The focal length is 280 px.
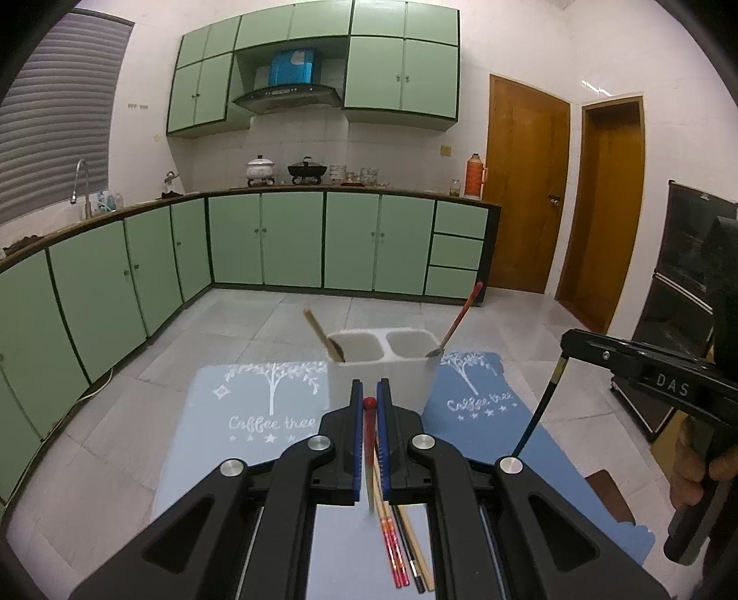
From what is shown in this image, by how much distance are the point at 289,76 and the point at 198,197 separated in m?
1.15

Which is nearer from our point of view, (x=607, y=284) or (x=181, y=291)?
(x=181, y=291)

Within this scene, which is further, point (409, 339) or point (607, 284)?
point (607, 284)

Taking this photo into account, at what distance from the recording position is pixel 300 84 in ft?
4.70

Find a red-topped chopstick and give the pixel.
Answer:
(369, 442)

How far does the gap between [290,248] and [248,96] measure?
1.25 m

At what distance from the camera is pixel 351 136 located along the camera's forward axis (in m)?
2.00

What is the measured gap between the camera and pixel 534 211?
2180mm

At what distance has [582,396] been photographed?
1152mm

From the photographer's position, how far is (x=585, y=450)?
0.84m

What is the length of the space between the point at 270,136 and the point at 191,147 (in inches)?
33.37

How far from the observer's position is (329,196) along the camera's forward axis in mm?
1740

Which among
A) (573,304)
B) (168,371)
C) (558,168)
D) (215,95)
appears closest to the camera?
(168,371)

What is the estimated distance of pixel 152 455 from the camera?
27.85 inches

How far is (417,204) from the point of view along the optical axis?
1.73m

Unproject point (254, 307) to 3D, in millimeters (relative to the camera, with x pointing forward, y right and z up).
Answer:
(1808, -775, 45)

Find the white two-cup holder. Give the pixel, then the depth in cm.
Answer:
(382,365), 33.5 cm

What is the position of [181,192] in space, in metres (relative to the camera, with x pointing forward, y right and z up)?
(2.017, -1.731, 1.119)

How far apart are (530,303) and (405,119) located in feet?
6.09
